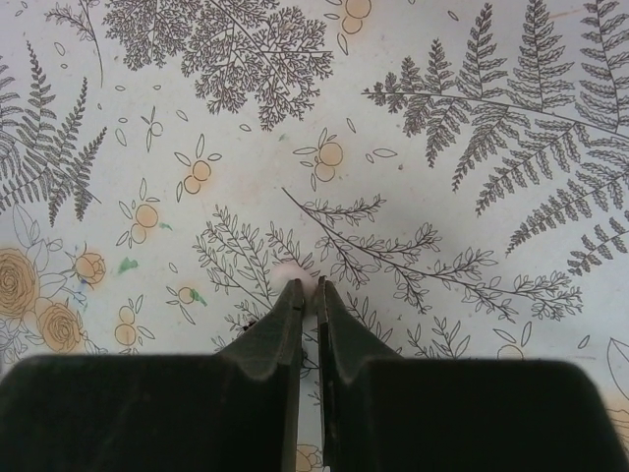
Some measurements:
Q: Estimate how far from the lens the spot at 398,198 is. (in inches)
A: Approx. 6.0 in
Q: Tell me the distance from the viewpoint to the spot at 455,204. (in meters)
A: Approx. 0.147 m
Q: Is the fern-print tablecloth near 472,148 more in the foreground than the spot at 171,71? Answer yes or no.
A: Yes
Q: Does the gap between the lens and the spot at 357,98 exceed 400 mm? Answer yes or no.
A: No
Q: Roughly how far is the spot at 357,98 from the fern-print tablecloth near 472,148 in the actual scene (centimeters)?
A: Approx. 4.9 cm
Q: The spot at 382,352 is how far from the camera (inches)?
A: Approx. 3.2 in
